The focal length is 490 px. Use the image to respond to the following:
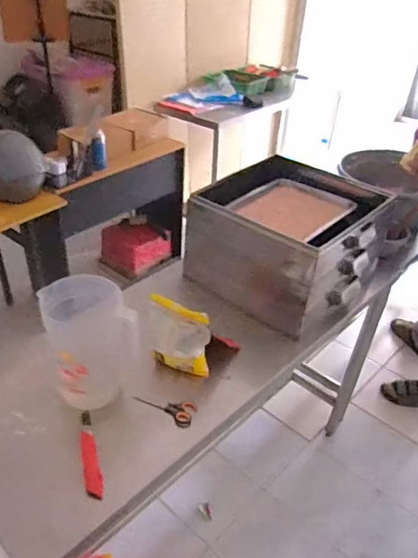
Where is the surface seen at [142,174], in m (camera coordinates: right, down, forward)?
(-0.351, -0.544, 2.563)

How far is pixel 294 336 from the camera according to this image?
1239mm

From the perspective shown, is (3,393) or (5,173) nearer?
(3,393)

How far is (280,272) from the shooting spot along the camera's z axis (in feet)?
4.089

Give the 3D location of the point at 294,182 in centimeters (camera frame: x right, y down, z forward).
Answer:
(23.8, -27.2, 143.6)

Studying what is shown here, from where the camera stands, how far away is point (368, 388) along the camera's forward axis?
2228 mm

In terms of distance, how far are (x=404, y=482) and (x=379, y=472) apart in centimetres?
8.5

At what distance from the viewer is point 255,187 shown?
1.438 meters

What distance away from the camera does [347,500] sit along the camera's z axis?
1.774 meters

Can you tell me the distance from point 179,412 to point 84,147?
144.9 centimetres

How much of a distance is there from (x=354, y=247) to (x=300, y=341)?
26.3 cm

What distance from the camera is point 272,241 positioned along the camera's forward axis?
1265 millimetres

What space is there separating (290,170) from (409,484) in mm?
1189

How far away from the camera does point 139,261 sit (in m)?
2.584

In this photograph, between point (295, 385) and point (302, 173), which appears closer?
point (302, 173)

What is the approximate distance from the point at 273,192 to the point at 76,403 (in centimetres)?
81.3

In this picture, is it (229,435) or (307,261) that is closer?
(307,261)

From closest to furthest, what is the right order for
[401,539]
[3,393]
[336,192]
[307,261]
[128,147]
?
1. [3,393]
2. [307,261]
3. [336,192]
4. [401,539]
5. [128,147]

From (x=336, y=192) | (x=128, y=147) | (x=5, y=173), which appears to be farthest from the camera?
(x=128, y=147)

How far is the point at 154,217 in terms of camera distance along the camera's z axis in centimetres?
274.6

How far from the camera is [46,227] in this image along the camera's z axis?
2.037 m

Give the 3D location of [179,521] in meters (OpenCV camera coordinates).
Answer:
(-0.104, 0.838, 1.640)

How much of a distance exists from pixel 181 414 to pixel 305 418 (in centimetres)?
107.0
